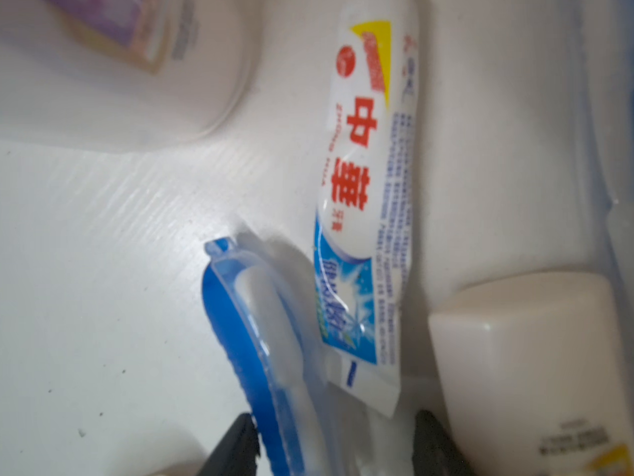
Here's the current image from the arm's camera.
Which one's nearer to the gripper jaws — the toothpaste tube or the blue toothbrush?
(A) the blue toothbrush
(B) the toothpaste tube
=> A
